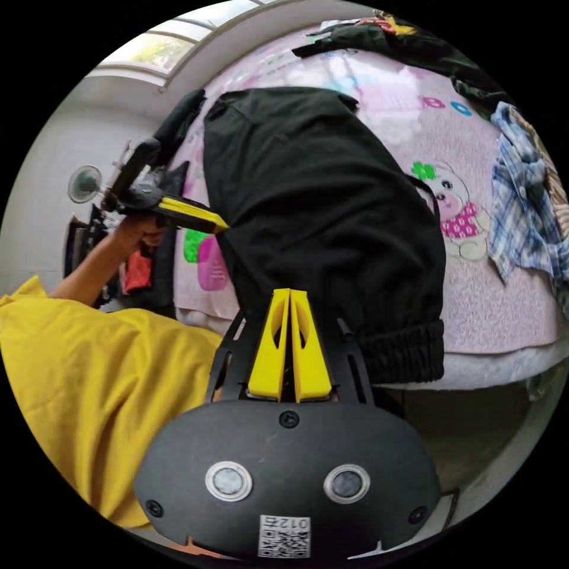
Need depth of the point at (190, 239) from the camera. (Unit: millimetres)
384
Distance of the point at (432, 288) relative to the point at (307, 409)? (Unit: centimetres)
13.8
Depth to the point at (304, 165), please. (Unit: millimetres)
182
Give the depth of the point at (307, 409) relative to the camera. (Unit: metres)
0.046
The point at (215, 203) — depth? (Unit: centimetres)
30.9
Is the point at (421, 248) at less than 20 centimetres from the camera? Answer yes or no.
yes
